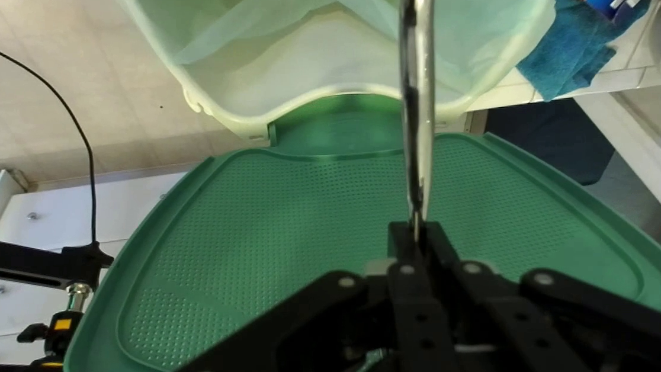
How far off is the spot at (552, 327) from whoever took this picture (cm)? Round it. The distance from the camera to the spot at (552, 327) is 9 cm.
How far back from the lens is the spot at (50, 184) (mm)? Along the camera's viewing axis, the spot at (50, 184) is 1901 mm out.
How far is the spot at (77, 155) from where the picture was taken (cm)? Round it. In this image, the depth of the spot at (77, 155) is roughly 182 cm.
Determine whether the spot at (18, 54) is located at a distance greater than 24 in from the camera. yes
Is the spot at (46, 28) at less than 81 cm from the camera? no
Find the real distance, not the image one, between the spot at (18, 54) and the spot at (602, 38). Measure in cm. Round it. As the crow flies, the spot at (18, 54) to the spot at (602, 38) is 169 cm.
